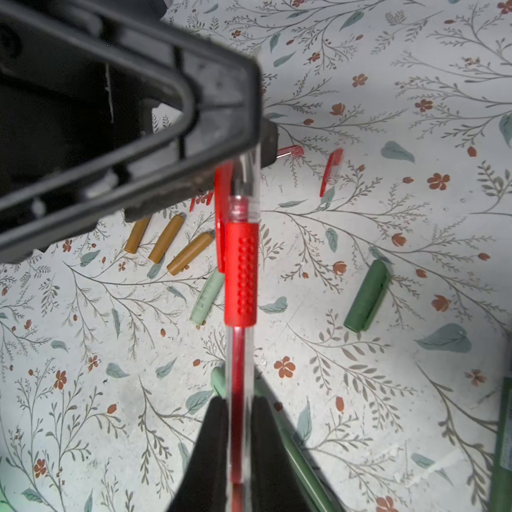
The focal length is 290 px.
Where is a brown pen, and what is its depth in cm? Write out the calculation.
Pixel: (200, 242)
Edge pixels: (169, 271), (210, 234)
Apparent span = sqrt((210 - 169)**2 + (271 - 234)**2) = 55 px
True span ~ 5.8 cm
Distance = focal length * true span / apparent span = 290 * 5.8 / 55 = 30.6 cm
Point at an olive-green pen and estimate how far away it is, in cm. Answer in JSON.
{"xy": [305, 468], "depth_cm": 20.4}
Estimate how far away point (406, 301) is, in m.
0.227
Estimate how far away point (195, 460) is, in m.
0.063
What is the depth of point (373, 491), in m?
0.194
